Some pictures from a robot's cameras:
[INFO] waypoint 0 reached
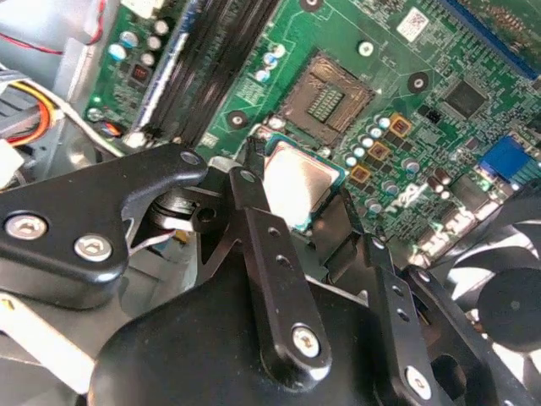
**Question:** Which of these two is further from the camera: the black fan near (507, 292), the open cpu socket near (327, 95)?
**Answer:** the open cpu socket

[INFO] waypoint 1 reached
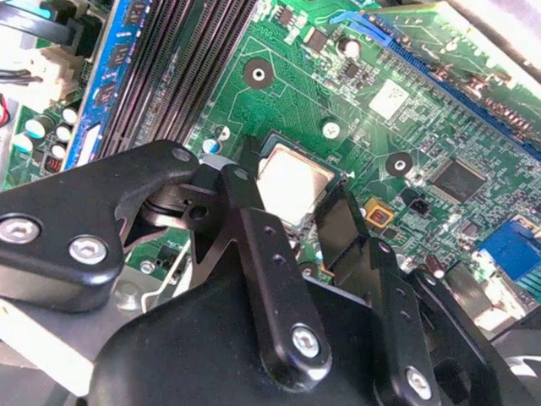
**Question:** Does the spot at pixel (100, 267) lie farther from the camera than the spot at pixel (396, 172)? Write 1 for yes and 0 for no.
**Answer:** 0

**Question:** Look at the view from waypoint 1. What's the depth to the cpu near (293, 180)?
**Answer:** Somewhere near 15.0 cm.

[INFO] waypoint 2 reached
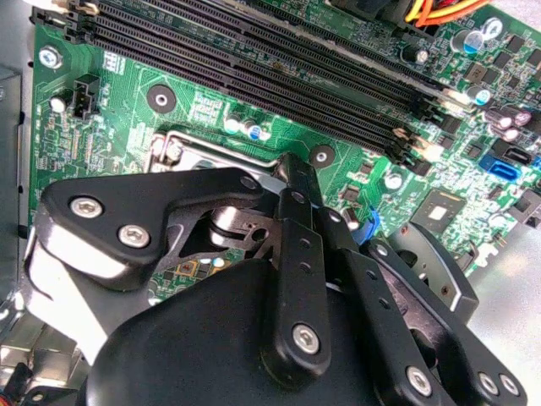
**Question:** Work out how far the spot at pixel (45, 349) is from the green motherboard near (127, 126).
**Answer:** Just about 12.8 cm.

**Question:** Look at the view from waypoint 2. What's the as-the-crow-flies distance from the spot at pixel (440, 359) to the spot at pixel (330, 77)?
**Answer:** The distance is about 10.5 cm.

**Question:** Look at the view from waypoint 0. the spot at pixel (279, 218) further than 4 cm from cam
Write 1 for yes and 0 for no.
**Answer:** 1

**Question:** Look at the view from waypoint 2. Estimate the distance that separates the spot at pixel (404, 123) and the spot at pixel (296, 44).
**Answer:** Estimated: 6.1 cm.

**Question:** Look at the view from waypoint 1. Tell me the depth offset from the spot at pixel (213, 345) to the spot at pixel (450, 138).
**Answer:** The spot at pixel (450, 138) is farther by 8.3 cm.

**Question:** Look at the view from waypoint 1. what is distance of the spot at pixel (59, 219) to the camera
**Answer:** It's roughly 6.7 cm from the lens.

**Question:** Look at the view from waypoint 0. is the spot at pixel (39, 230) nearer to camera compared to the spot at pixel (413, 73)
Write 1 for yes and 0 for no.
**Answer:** 1

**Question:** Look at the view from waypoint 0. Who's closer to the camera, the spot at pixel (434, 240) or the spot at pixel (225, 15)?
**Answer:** I'd say the spot at pixel (225, 15).

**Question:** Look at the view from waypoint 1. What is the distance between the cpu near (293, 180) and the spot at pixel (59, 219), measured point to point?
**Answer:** The distance is about 10.0 cm.

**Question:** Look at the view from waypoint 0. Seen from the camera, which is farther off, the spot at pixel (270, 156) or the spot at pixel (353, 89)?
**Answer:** It's the spot at pixel (353, 89).

